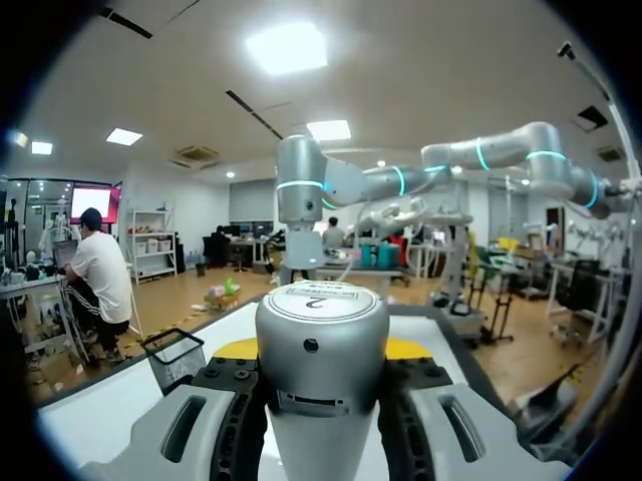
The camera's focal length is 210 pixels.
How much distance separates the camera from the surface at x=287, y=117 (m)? ~2.59 m
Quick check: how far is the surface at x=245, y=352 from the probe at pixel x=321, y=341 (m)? ~0.04 m
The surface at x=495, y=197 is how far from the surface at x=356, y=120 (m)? ~3.41 m
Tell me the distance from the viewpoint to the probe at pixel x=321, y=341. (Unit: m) ~0.06 m
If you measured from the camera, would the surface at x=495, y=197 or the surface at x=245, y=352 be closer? the surface at x=245, y=352
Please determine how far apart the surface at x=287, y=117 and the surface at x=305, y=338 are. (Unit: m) ~3.20 m
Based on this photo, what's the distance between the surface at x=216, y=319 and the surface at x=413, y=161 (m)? ~4.50 m
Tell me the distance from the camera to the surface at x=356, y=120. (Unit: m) ~2.68 m
